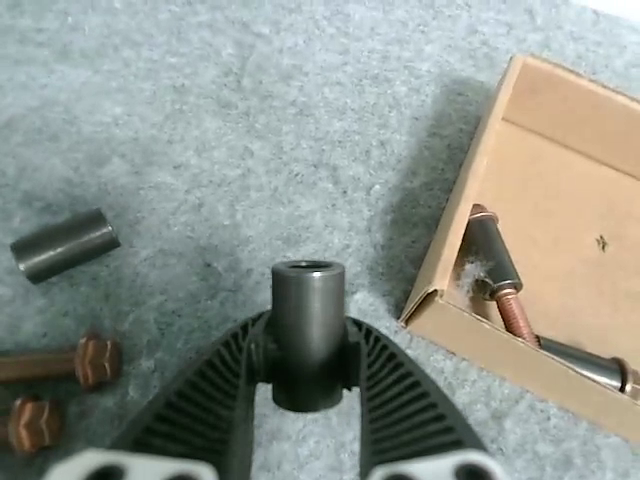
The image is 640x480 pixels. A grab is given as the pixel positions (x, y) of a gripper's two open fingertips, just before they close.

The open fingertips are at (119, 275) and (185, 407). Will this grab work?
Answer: No

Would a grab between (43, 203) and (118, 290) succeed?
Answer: Yes

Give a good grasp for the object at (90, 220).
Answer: [[50, 213], [89, 289]]

